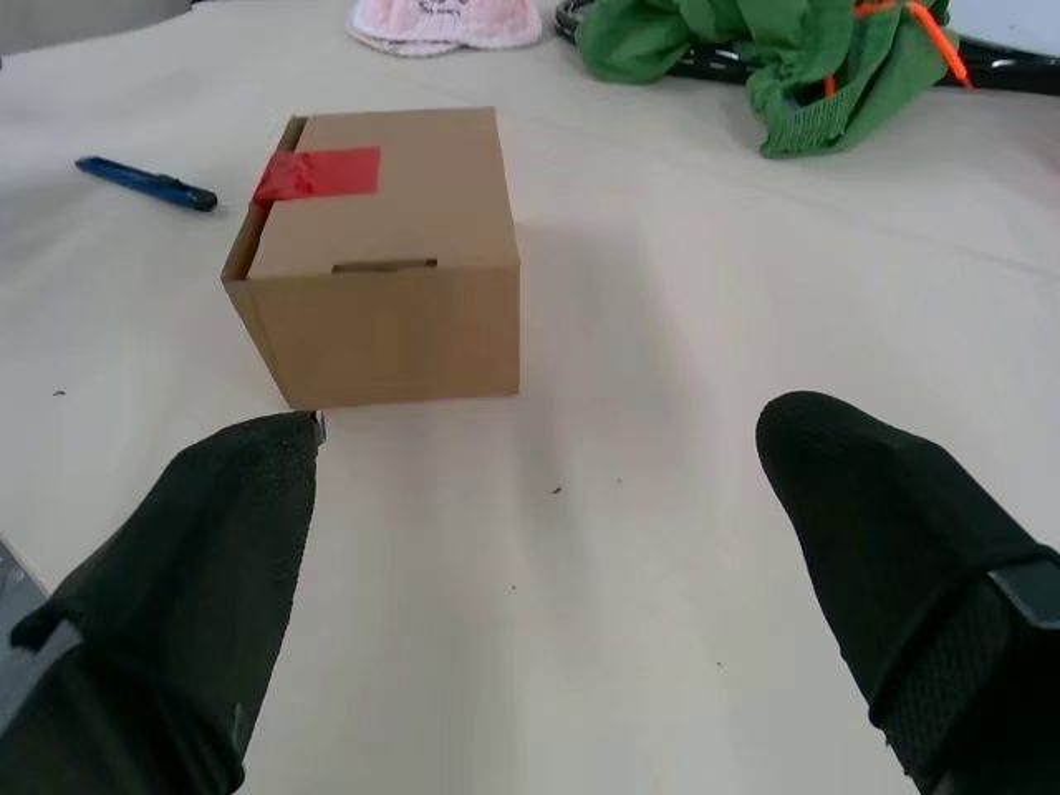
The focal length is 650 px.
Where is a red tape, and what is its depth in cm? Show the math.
Pixel: (337, 173)
Edges: (262, 178), (378, 170)
Size in the image = sqrt((378 - 262)^2 + (178 - 170)^2) = 116 px
Actual size: about 4.5 cm
Distance from the camera = focal length * actual size / size in the image = 650 * 4.5 / 116 = 25.2 cm
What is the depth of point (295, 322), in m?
0.223
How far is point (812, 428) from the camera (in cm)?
8.7
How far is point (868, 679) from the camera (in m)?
0.074
